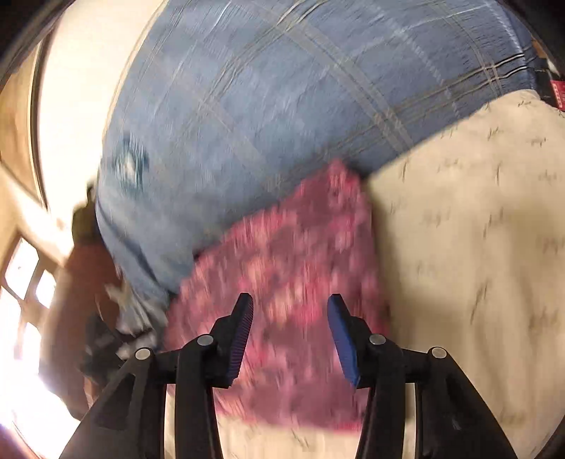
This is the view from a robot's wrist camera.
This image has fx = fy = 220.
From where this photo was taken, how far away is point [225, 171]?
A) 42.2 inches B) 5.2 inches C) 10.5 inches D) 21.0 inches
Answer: C)
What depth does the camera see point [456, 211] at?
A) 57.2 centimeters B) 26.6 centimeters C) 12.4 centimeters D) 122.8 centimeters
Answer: C)
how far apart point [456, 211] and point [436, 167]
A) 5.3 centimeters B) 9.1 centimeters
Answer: A)
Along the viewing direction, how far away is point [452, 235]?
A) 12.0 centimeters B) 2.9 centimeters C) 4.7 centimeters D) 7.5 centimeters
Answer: A)
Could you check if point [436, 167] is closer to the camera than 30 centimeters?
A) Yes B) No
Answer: A)
